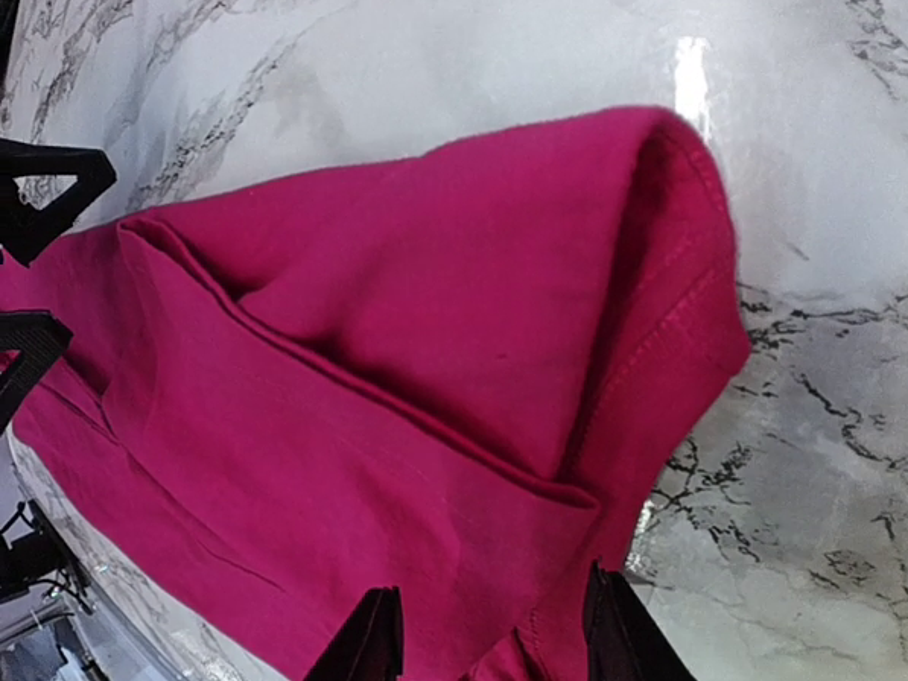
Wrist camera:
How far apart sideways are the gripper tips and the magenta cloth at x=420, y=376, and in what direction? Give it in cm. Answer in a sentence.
Lining my fingers up with the magenta cloth takes a sideways move of 1.2 centimeters to the left.
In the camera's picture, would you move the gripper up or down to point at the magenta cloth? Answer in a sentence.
Pointing the TCP at the magenta cloth means moving it in the image up.
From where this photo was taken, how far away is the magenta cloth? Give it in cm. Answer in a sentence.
Seen from the camera, the magenta cloth lies at a depth of 11.0 centimeters.
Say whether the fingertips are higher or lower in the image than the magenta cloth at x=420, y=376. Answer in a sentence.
In the image, the fingertips appear lower than the magenta cloth at x=420, y=376.
